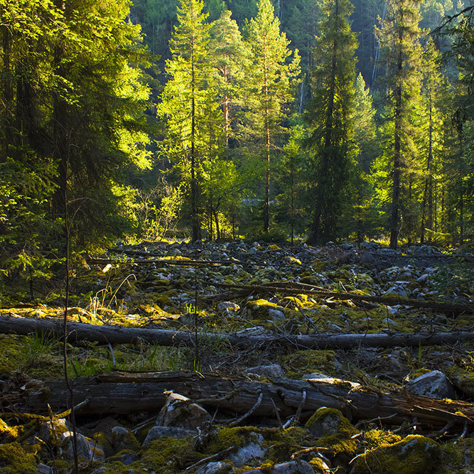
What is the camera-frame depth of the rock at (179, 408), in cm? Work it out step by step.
Edge pixels: (156, 417), (210, 417)
True span parallel to the image plane ≈ 37.5 cm
Span in pixels = 210 − 156 = 54 px
Focal length ≈ 400 px
Depth = focal length × true span ÷ span in pixels = 400 × 37.5 ÷ 54 = 277.8 cm
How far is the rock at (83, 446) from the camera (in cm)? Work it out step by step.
Edge pixels: (61, 447), (103, 450)
True span parallel to the image plane ≈ 25.5 cm
Span in pixels = √((103 − 61)² + (450 − 447)²) = 42 px
Depth = focal length × true span ÷ span in pixels = 400 × 25.5 ÷ 42 = 242.9 cm
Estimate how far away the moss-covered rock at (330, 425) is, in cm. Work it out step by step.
Edge pixels: (318, 409), (347, 440)
True span parallel to the image plane ≈ 28.2 cm
Span in pixels = √((347 − 318)² + (440 − 409)²) = 42 px
Depth = focal length × true span ÷ span in pixels = 400 × 28.2 ÷ 42 = 268.6 cm
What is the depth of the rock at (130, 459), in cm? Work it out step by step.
Edge pixels: (119, 458), (139, 458)
True span parallel to the image plane ≈ 12.0 cm
Span in pixels = 139 − 119 = 20 px
Depth = focal length × true span ÷ span in pixels = 400 × 12.0 ÷ 20 = 240.0 cm
